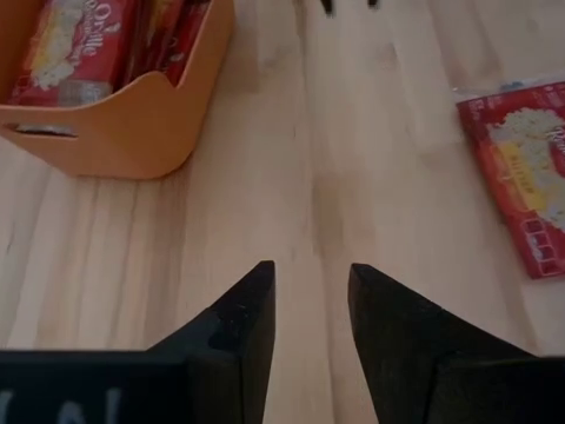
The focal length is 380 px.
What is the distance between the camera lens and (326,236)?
30.1 cm

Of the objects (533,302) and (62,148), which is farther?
(62,148)

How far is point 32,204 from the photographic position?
0.35 meters

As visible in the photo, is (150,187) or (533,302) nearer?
(533,302)

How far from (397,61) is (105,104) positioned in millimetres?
271

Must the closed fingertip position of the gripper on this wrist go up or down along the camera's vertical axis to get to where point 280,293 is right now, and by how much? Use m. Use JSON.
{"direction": "down", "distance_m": 0.041}

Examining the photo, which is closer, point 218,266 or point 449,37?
point 218,266

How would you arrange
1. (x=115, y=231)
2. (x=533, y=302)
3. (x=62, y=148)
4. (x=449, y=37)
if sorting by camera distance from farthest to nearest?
(x=449, y=37) → (x=115, y=231) → (x=62, y=148) → (x=533, y=302)

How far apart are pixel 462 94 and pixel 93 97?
31.0cm

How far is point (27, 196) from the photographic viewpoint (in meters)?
0.36

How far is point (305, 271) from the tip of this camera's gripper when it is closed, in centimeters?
18.3

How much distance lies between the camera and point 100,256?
0.32 m

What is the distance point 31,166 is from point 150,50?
0.17 metres

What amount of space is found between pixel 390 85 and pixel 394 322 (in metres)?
0.33

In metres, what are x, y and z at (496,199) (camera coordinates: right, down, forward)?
(0.164, -0.009, 0.291)

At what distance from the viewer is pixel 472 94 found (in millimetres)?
343

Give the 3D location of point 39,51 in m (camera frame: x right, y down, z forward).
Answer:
(-0.195, -0.129, 0.304)

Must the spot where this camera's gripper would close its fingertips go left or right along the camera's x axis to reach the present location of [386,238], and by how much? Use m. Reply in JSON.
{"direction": "right", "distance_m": 0.070}

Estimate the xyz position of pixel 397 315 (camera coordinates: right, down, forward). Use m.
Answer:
(0.022, 0.020, 0.073)

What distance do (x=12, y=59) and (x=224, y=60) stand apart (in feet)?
0.62

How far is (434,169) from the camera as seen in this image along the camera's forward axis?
0.32 m

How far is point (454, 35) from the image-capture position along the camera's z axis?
37.7cm

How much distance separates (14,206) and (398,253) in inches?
13.60

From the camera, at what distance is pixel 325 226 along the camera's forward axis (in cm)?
30.5

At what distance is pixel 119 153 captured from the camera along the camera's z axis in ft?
0.94

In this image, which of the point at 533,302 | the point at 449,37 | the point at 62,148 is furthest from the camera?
the point at 449,37

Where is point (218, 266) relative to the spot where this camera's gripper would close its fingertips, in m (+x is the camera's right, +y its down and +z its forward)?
(-0.061, 0.023, 0.191)
